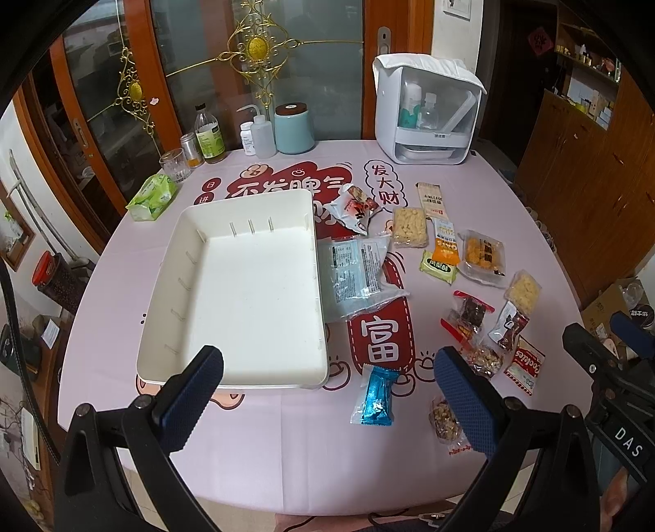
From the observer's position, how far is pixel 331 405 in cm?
29.5

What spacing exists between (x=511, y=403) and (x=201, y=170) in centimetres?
82.0

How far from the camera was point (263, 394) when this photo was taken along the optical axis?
11.93 inches

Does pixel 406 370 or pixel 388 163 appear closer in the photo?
pixel 406 370

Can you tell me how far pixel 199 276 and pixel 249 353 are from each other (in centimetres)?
18.3

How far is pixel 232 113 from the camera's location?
2.063ft

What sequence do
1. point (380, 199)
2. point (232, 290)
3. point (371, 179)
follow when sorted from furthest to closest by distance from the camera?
point (371, 179) → point (380, 199) → point (232, 290)

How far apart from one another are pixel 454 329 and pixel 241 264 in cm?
36.2

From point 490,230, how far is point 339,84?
577 millimetres

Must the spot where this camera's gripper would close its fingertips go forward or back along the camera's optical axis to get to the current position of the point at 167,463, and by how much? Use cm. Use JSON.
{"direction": "back", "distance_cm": 9.0}

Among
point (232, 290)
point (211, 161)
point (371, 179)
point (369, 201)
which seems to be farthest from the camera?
point (211, 161)

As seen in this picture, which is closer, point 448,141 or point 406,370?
point 406,370

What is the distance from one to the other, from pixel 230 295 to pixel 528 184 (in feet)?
7.530

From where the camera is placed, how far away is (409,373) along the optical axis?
0.313 metres

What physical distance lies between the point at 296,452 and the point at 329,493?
0.072 meters

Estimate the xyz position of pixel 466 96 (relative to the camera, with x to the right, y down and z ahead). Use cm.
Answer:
(35.4, -45.5, 43.7)

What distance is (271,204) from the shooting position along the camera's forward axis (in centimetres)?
42.4

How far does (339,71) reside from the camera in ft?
1.786

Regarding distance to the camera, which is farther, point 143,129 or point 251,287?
point 143,129

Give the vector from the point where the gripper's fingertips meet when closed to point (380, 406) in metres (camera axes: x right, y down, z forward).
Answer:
(0.066, 0.124, 0.144)

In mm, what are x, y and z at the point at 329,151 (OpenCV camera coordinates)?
(10, -355, 653)

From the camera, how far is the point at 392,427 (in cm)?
27.3

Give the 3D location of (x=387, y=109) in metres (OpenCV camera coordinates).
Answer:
(0.149, -0.408, 0.502)

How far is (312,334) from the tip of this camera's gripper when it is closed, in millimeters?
226

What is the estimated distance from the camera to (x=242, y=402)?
298mm

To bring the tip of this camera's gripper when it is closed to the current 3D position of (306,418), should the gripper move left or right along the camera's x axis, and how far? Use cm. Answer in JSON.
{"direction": "left", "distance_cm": 2.4}

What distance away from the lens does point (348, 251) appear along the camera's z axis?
403 millimetres
